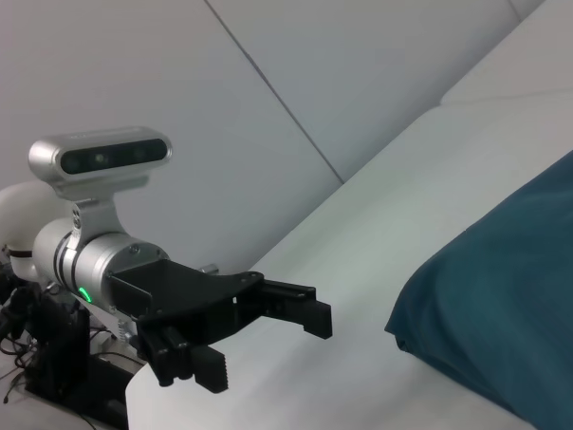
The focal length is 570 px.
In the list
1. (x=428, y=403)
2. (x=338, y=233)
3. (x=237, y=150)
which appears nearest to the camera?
(x=428, y=403)

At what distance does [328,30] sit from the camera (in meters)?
0.860

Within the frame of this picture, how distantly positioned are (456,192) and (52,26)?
0.537 metres

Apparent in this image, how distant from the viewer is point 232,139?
0.845m

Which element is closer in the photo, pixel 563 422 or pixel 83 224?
pixel 563 422

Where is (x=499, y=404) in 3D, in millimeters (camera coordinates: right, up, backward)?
(126, -112, -341)

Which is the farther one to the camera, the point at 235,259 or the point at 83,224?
the point at 235,259

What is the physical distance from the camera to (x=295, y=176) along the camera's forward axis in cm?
89.1

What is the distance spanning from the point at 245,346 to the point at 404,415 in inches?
11.04

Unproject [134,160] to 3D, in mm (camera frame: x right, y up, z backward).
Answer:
(-107, 38, -406)

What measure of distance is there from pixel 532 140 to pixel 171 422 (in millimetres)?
470

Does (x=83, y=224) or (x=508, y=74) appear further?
(x=508, y=74)

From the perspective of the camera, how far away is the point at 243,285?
0.361 metres

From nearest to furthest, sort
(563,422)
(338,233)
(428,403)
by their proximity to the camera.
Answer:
(563,422)
(428,403)
(338,233)

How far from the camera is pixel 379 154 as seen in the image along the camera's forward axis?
0.851 metres

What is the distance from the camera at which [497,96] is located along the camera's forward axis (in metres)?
0.726

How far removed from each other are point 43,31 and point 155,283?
508 millimetres

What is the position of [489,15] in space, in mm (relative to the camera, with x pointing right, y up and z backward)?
(327, 320, -932)

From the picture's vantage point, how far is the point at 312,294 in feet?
1.170

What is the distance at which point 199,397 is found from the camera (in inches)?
24.21

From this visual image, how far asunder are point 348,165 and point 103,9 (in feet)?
1.373

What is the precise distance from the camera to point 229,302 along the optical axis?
0.348 meters

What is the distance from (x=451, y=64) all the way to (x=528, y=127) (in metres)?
0.365
